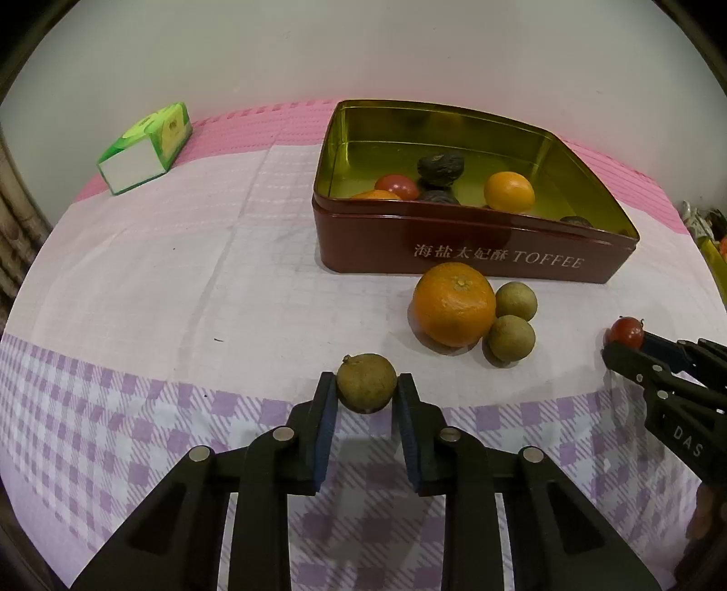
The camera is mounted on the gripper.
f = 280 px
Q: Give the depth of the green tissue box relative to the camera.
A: Close to 222 mm.
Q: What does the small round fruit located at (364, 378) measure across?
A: 25 mm wide.
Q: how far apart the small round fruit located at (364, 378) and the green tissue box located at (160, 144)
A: Somewhere around 346 mm.
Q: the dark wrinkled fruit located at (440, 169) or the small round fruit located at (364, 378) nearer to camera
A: The small round fruit is closer to the camera.
